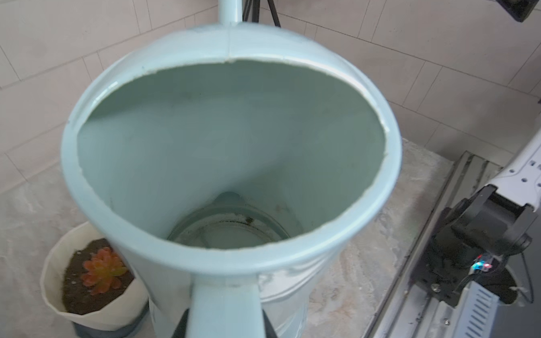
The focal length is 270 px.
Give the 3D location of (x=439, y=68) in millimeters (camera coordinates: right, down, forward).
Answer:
(413, -237, 753)

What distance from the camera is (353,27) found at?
823mm

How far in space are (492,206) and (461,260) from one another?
0.344 ft

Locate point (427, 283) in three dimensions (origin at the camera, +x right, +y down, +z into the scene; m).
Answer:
(0.264, 0.184, 0.518)

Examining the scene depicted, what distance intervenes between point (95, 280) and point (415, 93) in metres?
0.863

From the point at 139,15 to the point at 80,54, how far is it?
166mm

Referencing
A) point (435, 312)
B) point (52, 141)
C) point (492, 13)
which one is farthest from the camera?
point (492, 13)

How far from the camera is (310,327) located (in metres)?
0.448

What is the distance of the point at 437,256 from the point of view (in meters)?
0.545

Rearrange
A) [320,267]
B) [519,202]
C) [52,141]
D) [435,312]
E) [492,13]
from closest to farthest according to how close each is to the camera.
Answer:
[320,267] → [519,202] → [435,312] → [52,141] → [492,13]

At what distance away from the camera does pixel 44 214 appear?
1.622ft

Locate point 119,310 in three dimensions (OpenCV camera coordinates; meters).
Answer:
(-0.194, 0.170, 0.321)

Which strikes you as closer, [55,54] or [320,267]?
[320,267]

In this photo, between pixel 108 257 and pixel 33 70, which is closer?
pixel 108 257

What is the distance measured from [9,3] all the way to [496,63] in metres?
1.003

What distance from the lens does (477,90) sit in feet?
2.399

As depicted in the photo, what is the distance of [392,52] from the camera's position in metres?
0.798

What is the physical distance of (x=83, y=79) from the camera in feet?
1.906

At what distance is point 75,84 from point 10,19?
0.164 meters

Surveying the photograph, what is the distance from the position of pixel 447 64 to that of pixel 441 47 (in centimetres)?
4.4

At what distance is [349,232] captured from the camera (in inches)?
2.68

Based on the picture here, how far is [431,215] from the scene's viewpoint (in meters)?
0.619

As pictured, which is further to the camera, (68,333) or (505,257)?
(505,257)
